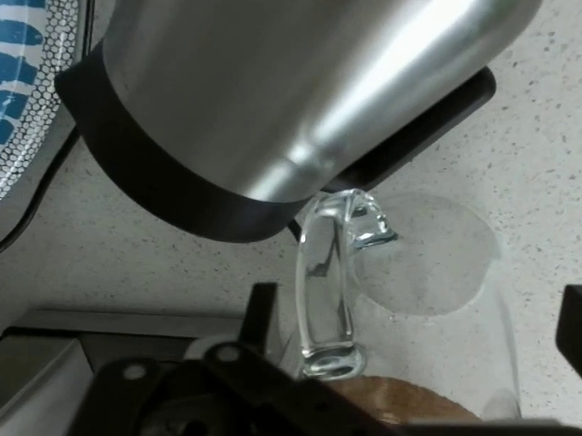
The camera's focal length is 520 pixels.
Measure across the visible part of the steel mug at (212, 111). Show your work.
Actual size ≈ 20.5 cm
Edges: (69, 111), (474, 111)
Size in pixels = 474 - 69 = 405 px
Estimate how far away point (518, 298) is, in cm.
35.5
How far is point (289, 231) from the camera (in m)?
0.37
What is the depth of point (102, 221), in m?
0.41
